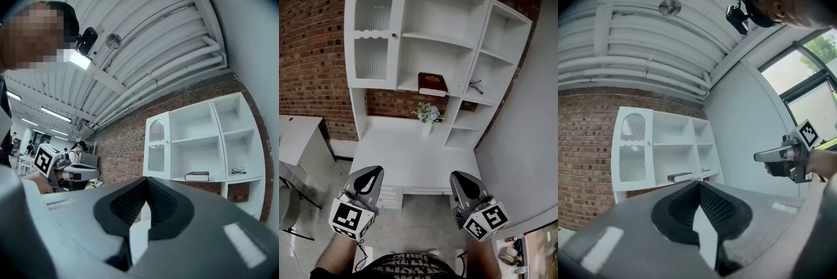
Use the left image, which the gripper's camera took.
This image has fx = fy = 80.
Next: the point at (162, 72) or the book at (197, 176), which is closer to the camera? book at (197, 176)
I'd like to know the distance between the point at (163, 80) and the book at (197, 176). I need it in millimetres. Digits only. 1230
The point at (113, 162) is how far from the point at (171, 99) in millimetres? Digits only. 1725
